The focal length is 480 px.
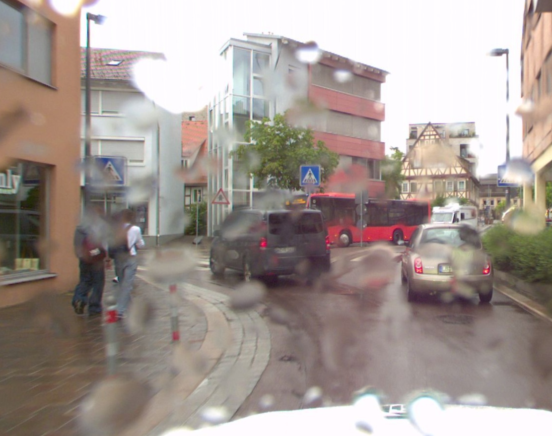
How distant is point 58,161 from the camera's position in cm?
1142

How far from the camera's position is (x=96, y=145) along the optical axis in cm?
1181

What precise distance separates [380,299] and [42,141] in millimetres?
7345

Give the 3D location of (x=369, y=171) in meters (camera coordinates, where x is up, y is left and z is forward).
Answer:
(3.56, -7.50, 37.21)

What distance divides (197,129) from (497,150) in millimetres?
37916

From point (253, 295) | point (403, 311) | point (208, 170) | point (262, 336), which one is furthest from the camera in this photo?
point (208, 170)

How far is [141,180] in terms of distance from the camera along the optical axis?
1207 centimetres

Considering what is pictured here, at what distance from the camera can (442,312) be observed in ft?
26.7

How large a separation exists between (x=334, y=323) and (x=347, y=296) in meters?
2.64

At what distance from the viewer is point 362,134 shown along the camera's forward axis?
115 feet

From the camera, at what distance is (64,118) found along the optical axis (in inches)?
457

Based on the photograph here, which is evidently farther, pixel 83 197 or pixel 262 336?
pixel 83 197

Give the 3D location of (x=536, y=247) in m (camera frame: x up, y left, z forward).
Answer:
(-0.54, -4.76, 7.97)

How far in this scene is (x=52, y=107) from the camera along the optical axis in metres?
11.3

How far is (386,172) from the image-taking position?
41.9 m

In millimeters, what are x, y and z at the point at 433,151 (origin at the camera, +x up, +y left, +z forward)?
(8149, -19600, 56741)

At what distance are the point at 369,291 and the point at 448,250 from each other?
252 cm

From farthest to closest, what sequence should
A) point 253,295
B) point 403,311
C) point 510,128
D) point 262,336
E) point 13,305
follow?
1. point 510,128
2. point 253,295
3. point 13,305
4. point 403,311
5. point 262,336

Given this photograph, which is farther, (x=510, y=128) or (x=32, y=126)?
(x=510, y=128)

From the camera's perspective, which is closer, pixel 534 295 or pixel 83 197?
pixel 534 295

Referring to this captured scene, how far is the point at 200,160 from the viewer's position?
44.9m

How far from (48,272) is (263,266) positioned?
4.22m

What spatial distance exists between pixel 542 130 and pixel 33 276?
45.5ft
